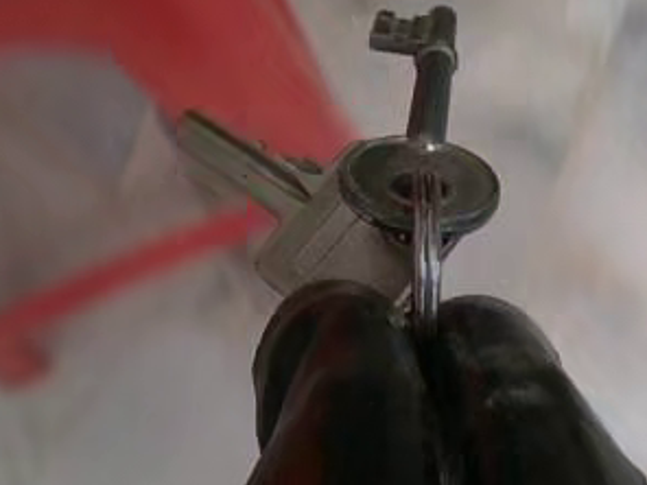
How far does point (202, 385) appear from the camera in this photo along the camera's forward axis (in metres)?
0.691

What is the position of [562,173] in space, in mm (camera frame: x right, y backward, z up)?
(189, -690, 54)

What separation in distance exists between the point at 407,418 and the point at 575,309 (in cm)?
63.3

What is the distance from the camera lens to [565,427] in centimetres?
6.6

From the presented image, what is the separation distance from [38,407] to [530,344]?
2.231ft

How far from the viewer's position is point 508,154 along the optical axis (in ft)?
2.288

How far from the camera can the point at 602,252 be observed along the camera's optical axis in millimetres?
675

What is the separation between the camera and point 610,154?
2.257ft

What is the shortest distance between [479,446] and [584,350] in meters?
0.630

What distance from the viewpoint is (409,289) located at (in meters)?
0.097

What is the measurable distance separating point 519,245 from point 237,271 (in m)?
0.222

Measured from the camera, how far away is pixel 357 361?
0.238ft

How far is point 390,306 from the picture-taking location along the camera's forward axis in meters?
0.086

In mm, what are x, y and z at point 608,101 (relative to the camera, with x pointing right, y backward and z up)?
(228, -696, 112)

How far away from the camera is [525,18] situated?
719 mm

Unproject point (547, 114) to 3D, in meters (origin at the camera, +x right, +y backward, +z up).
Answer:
(0.179, -0.700, 0.102)

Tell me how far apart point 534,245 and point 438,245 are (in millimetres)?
602
